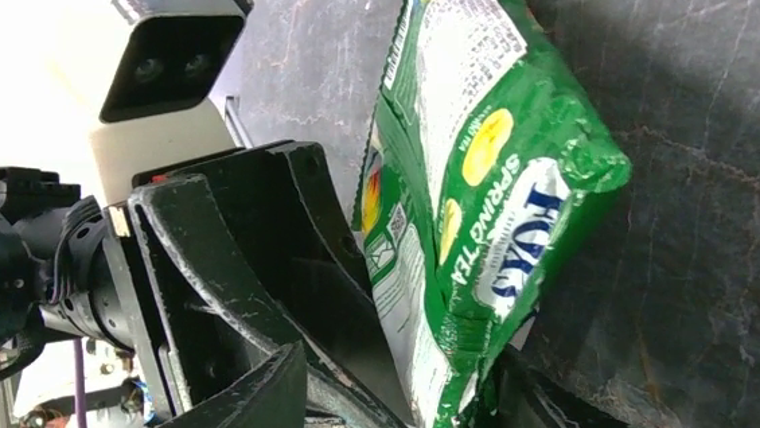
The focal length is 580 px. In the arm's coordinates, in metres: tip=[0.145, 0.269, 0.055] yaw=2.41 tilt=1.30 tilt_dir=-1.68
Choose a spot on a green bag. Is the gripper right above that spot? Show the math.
Green bag: pixel (498, 167)
Where the gripper would land: (549, 348)
Offset right in the picture ≈ 0.041 m, ignoring height (the point only appears left of the landing spot because of the viewpoint)
Offset up in the picture ≈ 0.041 m
Picture right, in the arm's axes = (cos(yaw), sin(yaw)) = (cos(2.41), sin(2.41)) = (-0.744, 0.668)
Picture up, in the arm's axes = (-sin(yaw), cos(yaw)) = (-0.668, -0.744)
Move = offset right * picture right + offset up * picture up = 0.041 * (-0.744, 0.668) + 0.041 * (-0.668, -0.744) = (-0.058, -0.003) m
New position = tip + move = (0.145, 0.269) + (-0.058, -0.003) = (0.087, 0.266) m
Distance to move = sqrt((-0.058)^2 + (-0.003)^2) = 0.058 m
Lined up (within 0.02 m)? 0.058 >= 0.02, so no
